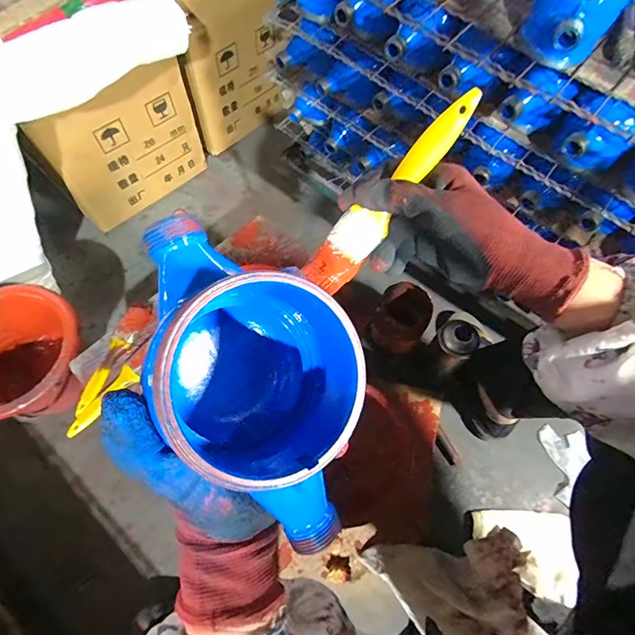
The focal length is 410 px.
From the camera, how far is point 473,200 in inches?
11.07

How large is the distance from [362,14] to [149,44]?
30.1 cm

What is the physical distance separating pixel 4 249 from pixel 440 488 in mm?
840

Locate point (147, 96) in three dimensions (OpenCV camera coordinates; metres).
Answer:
(-0.314, -0.411, 0.754)

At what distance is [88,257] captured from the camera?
2.894 feet

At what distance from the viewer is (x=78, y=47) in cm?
53.6

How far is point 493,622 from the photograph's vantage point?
52.3 centimetres

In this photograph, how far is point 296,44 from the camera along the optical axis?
614 millimetres

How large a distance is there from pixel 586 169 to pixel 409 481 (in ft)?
1.698

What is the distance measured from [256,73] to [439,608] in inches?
41.86

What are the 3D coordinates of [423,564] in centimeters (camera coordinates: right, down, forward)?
(15.8, 36.8, 60.5)

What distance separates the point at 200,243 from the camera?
18.1 centimetres

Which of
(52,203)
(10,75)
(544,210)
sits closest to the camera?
(10,75)

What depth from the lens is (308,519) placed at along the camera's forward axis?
19.1 centimetres

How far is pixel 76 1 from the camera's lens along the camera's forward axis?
52.2 cm

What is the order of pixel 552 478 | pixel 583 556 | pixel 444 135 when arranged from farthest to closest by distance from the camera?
pixel 552 478
pixel 583 556
pixel 444 135

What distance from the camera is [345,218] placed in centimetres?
31.2

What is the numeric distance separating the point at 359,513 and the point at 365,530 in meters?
0.028

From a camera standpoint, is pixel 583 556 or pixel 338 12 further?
pixel 338 12

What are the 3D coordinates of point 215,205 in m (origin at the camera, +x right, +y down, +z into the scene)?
(-0.242, -0.265, 0.962)

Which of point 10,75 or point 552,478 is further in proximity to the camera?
point 552,478

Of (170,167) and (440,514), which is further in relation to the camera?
(170,167)

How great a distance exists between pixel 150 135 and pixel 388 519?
0.841m
